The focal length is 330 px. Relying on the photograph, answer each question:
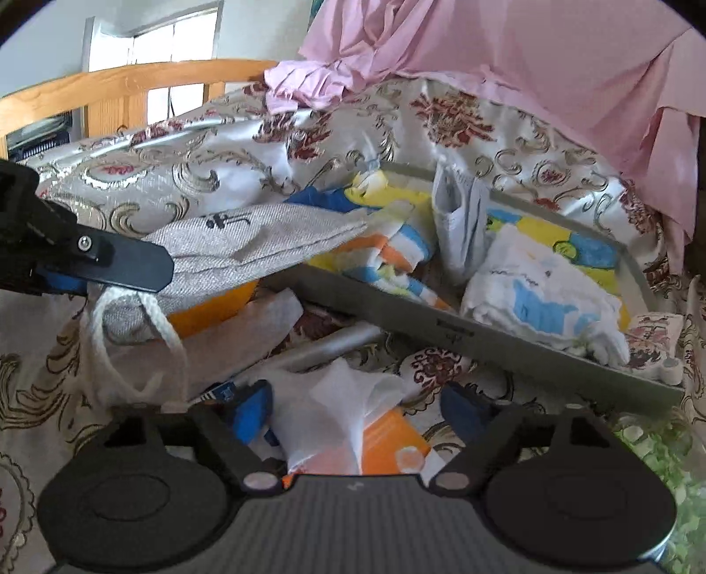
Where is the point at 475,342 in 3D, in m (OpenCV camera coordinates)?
(0.072, 0.021, 0.192)

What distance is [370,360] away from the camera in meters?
0.225

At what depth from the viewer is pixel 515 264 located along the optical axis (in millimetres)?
200

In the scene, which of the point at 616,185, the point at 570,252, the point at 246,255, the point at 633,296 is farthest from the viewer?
the point at 616,185

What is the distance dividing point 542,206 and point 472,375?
0.282m

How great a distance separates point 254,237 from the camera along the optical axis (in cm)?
14.5

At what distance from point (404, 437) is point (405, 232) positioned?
119mm

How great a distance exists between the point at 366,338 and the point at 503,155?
0.395m

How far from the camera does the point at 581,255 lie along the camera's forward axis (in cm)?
31.9

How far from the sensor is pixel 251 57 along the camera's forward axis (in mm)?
961

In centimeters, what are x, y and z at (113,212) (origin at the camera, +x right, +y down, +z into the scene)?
(-20.2, -7.9, 20.8)

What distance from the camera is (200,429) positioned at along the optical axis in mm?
71

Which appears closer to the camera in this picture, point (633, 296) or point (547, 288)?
point (547, 288)

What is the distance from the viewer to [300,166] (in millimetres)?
414

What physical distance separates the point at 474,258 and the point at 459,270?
1.7 centimetres

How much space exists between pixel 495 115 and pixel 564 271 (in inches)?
16.68

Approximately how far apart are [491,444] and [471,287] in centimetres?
14.2

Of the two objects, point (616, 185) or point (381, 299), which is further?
point (616, 185)

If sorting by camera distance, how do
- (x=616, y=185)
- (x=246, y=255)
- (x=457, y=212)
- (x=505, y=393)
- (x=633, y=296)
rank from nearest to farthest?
(x=246, y=255), (x=457, y=212), (x=505, y=393), (x=633, y=296), (x=616, y=185)

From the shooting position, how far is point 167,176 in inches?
9.95

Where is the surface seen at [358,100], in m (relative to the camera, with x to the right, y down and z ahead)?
(0.004, -0.390, 0.530)

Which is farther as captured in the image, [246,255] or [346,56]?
[346,56]

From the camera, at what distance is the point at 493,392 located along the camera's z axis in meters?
0.224
